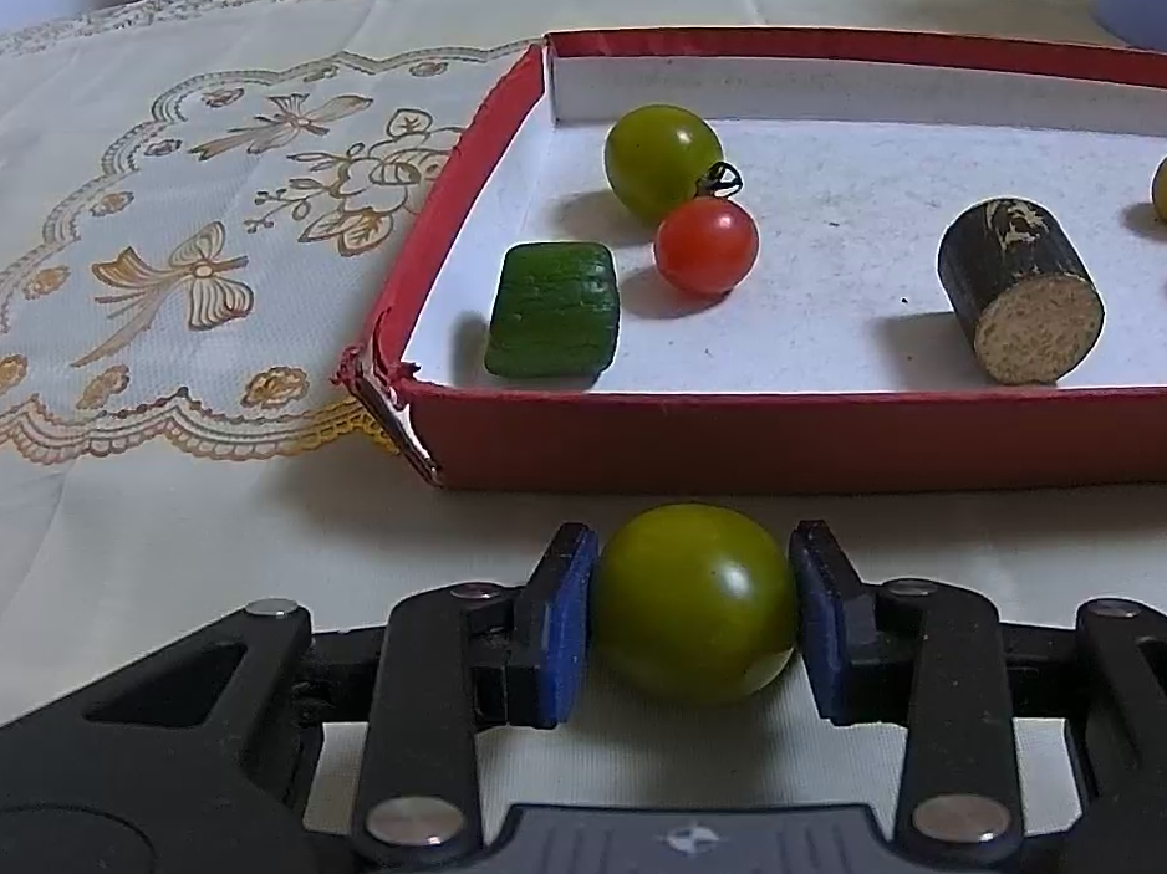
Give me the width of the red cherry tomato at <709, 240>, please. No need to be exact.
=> roughly 3 cm
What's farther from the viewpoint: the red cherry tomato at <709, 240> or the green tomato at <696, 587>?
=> the red cherry tomato
